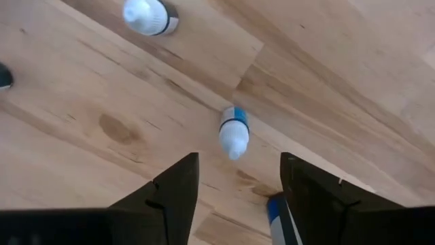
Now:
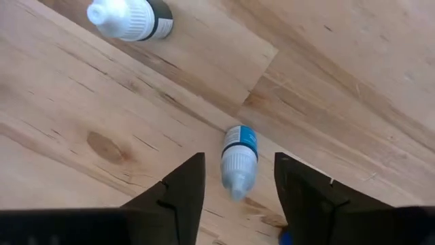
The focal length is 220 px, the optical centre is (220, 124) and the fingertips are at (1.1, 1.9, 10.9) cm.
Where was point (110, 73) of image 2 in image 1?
[123, 63]
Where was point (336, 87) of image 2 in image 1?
[310, 73]
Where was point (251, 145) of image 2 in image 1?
[243, 121]
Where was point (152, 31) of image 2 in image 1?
[165, 27]
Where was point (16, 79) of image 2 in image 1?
[40, 70]
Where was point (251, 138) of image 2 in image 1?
[243, 115]
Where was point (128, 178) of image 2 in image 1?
[135, 157]
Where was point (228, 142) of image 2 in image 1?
[225, 119]
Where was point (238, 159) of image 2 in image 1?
[233, 132]
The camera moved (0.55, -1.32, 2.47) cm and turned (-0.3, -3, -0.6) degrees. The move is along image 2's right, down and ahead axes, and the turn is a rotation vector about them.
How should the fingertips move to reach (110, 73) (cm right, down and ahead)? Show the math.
Match in image 1: (123, 63)
Lens distortion: small
Corrected for the turn = (123, 63) rotated by (0.3, 3, 0.6) degrees = (137, 62)
Shift in x = 137 - 110 = 27 px
Pixels from centre = 137 - 220 = -83 px
Depth = (focal length * move right - pixels from centre * move ahead) / shift = (220 * 0.55 - (-83) * 2.47) / 27 = (121 - (-205.01)) / 27 = 326.01 / 27 = 12.1 cm
Right of the camera = (x - centre x) * depth / focal length = (110 - 220) * 12.1 / 220 = -6.0 cm
Down from the camera = (y - centre y) * depth / focal length = (73 - 124) * 12.1 / 220 = -2.8 cm
From the fingertips = (right, down, depth) - fingertips = (-6.0, -2.8, 12.1) - (1.1, 1.9, 10.9) = (-7.1, -4.7, 1.2) cm
Between the fingers? no
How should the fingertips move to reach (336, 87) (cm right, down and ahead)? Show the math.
Match in image 1: (310, 73)
Lens distortion: small
Corrected for the turn = (310, 73) rotated by (0.3, 3, 0.6) degrees = (324, 72)
Shift in y = 72 - 87 = -15 px
Pixels from centre = 72 - 124 = -52 px
Depth = (focal length * move down - pixels from centre * move ahead) / shift = (220 * (-1.32) - (-52) * 2.47) / (-15) = (-290.4 - (-128.44)) / (-15) = -161.96 / (-15) = 10.8 cm
Right of the camera = (x - centre x) * depth / focal length = (336 - 220) * 10.8 / 220 = 5.7 cm
Down from the camera = (y - centre y) * depth / focal length = (87 - 124) * 10.8 / 220 = -1.8 cm
From the fingertips = (right, down, depth) - fingertips = (5.7, -1.8, 10.8) - (1.1, 1.9, 10.9) = (4.6, -3.7, -0.1) cm
Between the fingers? no
